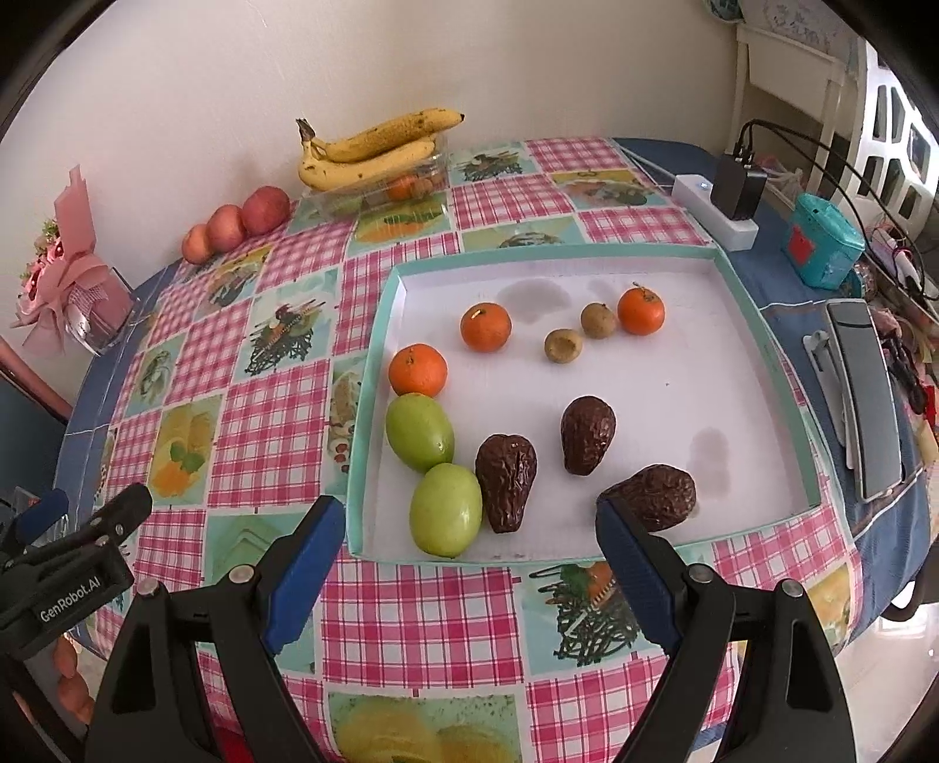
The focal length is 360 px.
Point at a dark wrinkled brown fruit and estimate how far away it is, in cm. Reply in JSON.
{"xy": [506, 465], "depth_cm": 19.2}
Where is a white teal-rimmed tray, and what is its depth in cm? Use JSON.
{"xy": [699, 395], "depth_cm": 21.7}
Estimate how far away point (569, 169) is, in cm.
39.3
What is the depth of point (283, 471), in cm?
24.9
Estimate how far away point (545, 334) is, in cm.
26.3
